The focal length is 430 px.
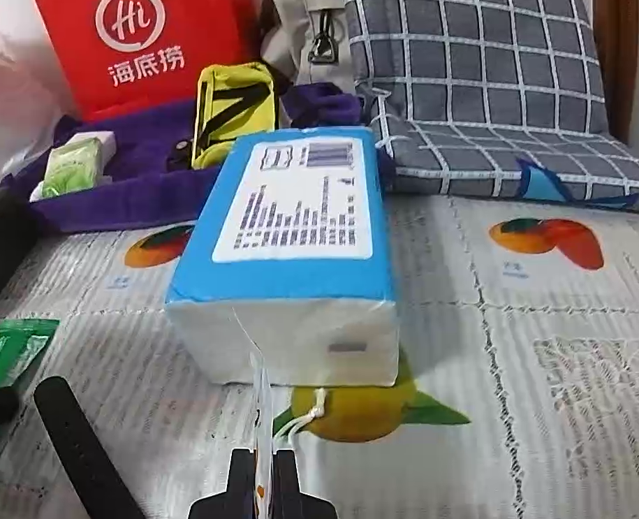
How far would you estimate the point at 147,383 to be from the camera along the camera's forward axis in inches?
7.56

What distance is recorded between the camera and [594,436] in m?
0.148

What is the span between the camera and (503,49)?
0.361 metres

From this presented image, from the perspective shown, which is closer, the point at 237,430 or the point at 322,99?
the point at 237,430

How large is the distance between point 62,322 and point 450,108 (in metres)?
0.371

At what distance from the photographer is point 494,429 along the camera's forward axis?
0.519 ft

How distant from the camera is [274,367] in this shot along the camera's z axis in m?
0.176

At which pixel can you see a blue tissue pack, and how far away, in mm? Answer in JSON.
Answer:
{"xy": [288, 267], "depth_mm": 161}

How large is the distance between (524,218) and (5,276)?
15.54 inches

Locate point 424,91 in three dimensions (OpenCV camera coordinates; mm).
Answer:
(101, -161, 376)

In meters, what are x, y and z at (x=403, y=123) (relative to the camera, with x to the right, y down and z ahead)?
(0.074, -0.120, 0.361)

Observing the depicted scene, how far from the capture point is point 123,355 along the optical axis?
209 mm

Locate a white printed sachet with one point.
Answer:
(263, 394)

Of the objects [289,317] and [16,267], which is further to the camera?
[16,267]

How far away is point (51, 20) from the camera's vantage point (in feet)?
1.273

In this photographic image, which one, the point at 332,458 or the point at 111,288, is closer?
the point at 332,458

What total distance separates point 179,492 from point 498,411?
13.8 cm

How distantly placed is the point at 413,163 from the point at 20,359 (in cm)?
28.3

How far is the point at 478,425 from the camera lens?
0.160 m
